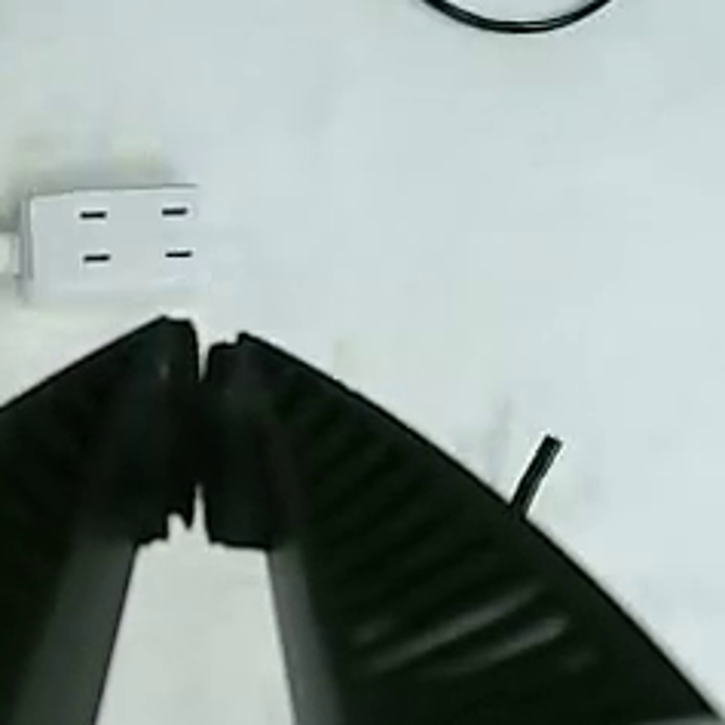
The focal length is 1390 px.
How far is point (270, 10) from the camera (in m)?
0.441
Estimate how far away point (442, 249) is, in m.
0.427
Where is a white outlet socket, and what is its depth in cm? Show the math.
Location: (114, 240)
Edges: (92, 189), (99, 302)
Size in the image = √((99 − 92)² + (302 − 189)²) = 113 px
True size ≈ 3.2 cm
Distance from the camera = focal length × true size / size in the image = 1390 × 3.2 / 113 = 39.4 cm
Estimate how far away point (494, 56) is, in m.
0.457
